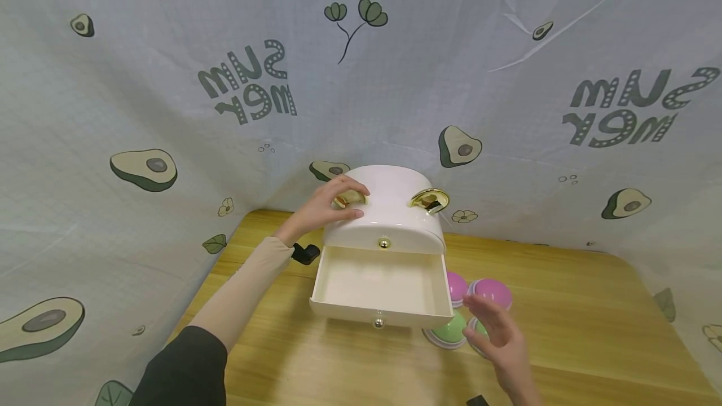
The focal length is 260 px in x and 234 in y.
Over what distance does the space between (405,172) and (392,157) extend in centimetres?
4.7

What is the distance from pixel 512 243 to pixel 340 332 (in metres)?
0.496

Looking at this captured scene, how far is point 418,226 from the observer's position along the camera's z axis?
0.449m

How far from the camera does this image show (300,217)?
40.5cm

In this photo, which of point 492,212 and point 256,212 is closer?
point 492,212

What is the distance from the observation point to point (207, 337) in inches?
12.14

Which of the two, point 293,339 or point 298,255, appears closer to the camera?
point 298,255

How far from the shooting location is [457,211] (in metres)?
0.633

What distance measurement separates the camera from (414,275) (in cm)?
51.1

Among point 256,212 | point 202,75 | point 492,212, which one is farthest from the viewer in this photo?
point 256,212

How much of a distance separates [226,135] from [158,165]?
0.403ft

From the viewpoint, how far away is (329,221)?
0.413 metres

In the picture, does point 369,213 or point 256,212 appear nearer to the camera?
point 369,213

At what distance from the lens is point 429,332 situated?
1.685 feet

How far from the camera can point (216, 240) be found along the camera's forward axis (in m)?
0.631

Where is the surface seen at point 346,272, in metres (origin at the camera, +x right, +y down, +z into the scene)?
(-0.007, 0.150, 0.510)

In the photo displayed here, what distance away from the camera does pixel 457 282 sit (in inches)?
22.55

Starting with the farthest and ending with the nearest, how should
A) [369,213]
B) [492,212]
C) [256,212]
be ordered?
[256,212], [492,212], [369,213]

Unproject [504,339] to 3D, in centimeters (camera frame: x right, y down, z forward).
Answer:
(22.0, 21.7, 37.6)

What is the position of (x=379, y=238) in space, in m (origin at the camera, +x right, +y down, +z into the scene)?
(0.050, 0.067, 0.449)

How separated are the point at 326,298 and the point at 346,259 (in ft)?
0.316

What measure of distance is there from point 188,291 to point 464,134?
656 millimetres

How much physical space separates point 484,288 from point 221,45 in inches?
26.68
